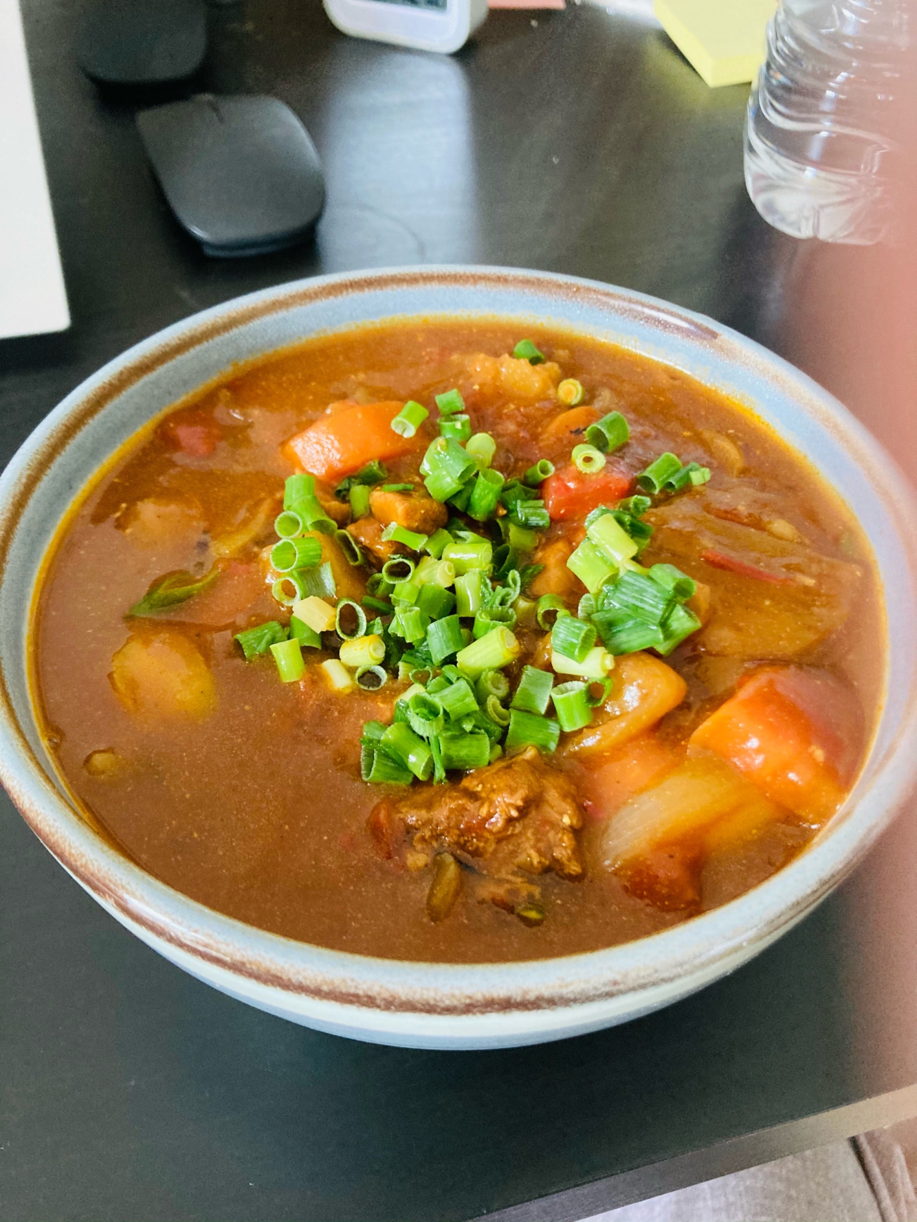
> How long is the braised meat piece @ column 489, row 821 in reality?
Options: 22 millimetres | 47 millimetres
47 millimetres
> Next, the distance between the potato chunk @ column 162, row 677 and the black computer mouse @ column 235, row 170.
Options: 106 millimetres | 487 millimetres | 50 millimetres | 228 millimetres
228 millimetres
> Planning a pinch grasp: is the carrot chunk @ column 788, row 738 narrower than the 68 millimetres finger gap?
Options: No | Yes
Yes
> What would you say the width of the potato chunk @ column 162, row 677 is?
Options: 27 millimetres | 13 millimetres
27 millimetres
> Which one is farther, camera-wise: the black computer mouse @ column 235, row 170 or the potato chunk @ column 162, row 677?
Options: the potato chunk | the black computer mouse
the black computer mouse
